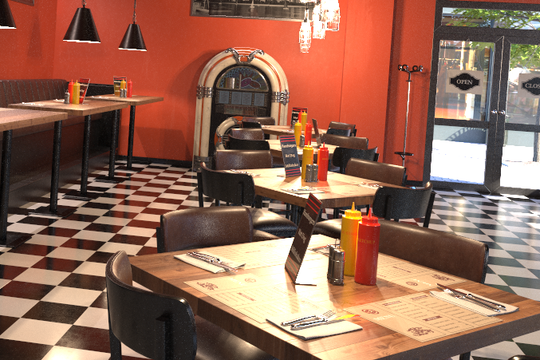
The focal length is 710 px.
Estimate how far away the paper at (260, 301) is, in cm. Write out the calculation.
Endpoints: (186, 281), (333, 309)
Real size: about 43.2 cm
Size in the image = sqrt((333 - 186)^2 + (309 - 281)^2) = 150 px
Depth = focal length * real size / size in the image = 710 * 43.2 / 150 = 204.5 cm
